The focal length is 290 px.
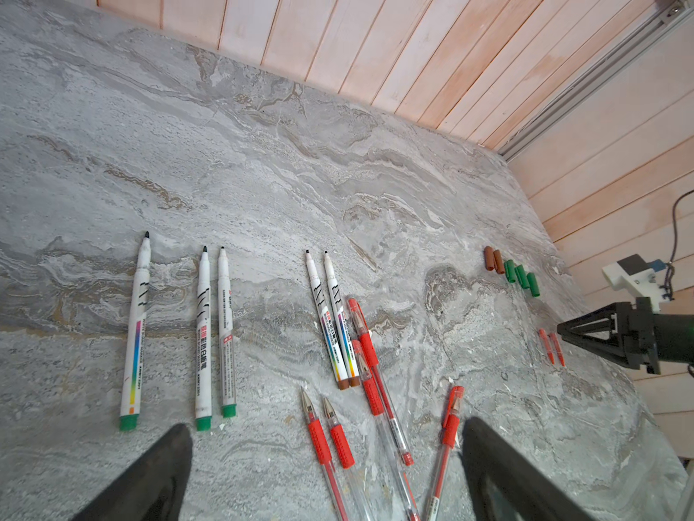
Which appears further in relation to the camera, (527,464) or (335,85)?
(335,85)

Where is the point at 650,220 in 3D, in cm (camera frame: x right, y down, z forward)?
(61.1, -7.5, 63.6)

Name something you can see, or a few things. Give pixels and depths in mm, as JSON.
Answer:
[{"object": "slanted red pen", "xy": [450, 415], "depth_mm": 304}]

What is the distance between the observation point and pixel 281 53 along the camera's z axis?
1.441ft

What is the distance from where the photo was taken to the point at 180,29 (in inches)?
14.65

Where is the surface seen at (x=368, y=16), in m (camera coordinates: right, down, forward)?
(0.030, -0.337, 0.441)

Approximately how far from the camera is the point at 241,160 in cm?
31.4

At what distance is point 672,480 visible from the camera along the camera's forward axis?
0.506 metres

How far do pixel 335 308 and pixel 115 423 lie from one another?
0.596ft

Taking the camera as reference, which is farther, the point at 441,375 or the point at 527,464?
the point at 441,375

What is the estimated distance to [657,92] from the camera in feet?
2.046

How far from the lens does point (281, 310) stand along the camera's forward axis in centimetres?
26.1

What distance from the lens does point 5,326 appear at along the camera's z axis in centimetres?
15.9

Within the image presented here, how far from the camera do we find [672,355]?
0.377 metres

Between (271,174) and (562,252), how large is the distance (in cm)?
73.9

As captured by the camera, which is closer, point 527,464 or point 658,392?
point 527,464

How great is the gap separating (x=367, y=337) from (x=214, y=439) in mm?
152

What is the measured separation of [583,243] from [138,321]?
86.6 centimetres
